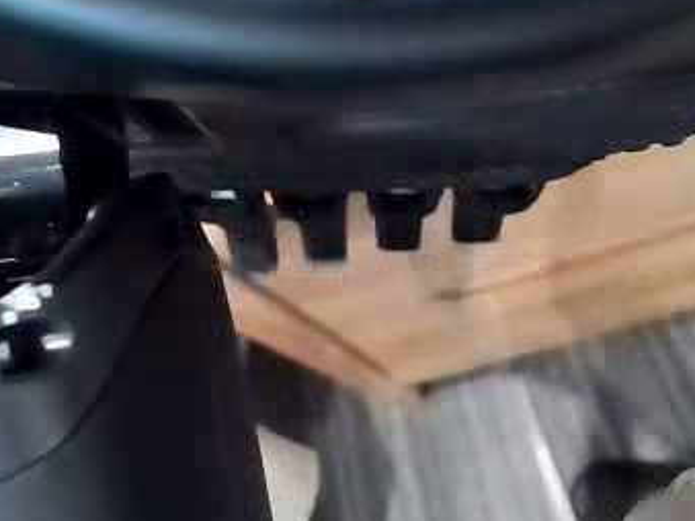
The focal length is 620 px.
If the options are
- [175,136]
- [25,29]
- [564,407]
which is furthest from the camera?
[564,407]

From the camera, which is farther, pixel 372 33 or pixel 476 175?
pixel 476 175

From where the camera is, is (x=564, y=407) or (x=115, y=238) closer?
(x=115, y=238)

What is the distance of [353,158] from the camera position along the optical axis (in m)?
0.074

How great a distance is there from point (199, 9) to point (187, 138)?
2.3 centimetres

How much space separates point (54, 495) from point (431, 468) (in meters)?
0.685

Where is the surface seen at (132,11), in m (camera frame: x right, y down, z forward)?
(-0.018, -0.021, 0.050)

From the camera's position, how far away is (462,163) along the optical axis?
76 millimetres

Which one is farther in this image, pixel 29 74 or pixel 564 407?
pixel 564 407

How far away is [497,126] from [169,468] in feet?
0.165

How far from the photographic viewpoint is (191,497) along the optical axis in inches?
2.58

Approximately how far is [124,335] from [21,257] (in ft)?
0.044

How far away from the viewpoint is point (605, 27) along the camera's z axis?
0.055 metres

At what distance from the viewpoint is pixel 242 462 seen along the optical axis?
79 mm

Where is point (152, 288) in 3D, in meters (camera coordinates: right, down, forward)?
(-0.020, 0.003, 0.062)

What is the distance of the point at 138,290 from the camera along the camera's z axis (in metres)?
0.060

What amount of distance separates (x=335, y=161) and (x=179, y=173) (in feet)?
0.065

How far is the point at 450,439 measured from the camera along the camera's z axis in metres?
0.701

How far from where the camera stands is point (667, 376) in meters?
0.675

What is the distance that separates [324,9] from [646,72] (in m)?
0.033

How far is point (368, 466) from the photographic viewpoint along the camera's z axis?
2.334ft

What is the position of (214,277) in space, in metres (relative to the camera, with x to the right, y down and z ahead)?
(-0.016, 0.002, 0.074)

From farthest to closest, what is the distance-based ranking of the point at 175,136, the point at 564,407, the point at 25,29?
the point at 564,407 → the point at 175,136 → the point at 25,29
